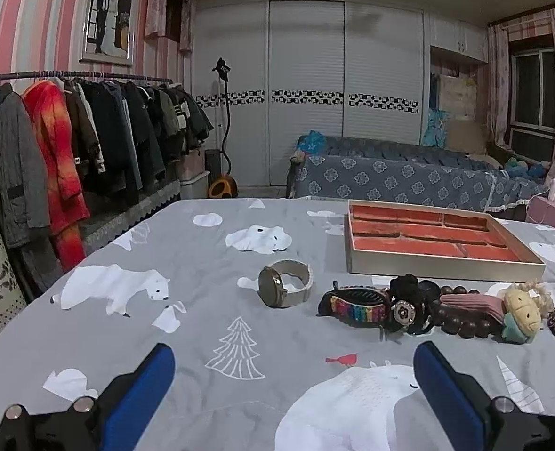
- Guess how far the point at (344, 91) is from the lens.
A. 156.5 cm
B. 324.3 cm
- B
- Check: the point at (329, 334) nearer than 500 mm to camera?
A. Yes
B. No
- A
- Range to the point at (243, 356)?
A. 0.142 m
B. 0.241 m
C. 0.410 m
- B
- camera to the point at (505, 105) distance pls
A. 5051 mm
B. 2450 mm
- B
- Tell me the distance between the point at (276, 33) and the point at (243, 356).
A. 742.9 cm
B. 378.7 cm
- B
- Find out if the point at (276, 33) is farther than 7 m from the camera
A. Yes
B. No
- B
